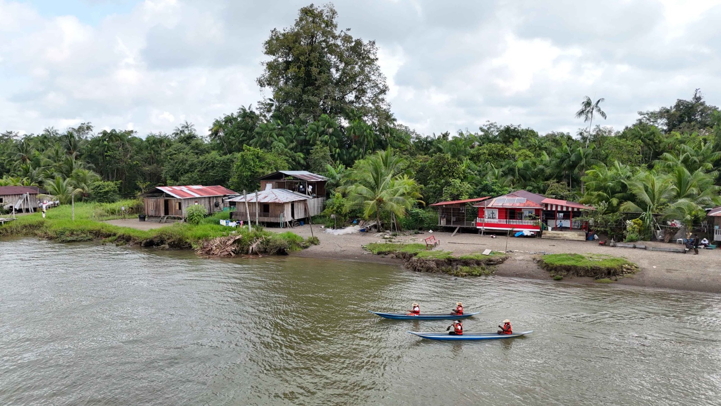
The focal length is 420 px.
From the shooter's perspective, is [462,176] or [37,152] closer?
[462,176]

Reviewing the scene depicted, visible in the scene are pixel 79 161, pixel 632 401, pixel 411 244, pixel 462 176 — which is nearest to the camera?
pixel 632 401

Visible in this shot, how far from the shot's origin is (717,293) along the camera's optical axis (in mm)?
18859

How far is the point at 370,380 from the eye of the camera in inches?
478

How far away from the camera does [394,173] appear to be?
39.6m

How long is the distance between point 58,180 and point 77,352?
39.3 metres

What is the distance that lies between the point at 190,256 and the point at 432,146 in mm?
31257

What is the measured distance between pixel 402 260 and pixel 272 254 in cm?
872

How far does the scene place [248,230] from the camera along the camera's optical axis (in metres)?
28.7

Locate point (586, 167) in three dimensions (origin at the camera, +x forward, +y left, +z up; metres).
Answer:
(37.78, -20.41, 3.19)

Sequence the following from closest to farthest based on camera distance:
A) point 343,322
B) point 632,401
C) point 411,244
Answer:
1. point 632,401
2. point 343,322
3. point 411,244

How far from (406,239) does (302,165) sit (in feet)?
76.0

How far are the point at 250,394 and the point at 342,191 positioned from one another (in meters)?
26.2

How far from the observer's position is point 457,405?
11.0m

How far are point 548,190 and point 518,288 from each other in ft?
62.1

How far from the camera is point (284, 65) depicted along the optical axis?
5478 centimetres

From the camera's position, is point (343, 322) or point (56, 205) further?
point (56, 205)

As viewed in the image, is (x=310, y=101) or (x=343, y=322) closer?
(x=343, y=322)

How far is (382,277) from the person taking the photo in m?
22.3

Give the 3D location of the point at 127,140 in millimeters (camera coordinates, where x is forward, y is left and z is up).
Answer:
(58281, 32421, 8614)

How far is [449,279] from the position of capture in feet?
72.3

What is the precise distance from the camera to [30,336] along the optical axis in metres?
15.0

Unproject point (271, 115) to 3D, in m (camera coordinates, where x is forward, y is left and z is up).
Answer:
(55.44, 11.71, 11.53)
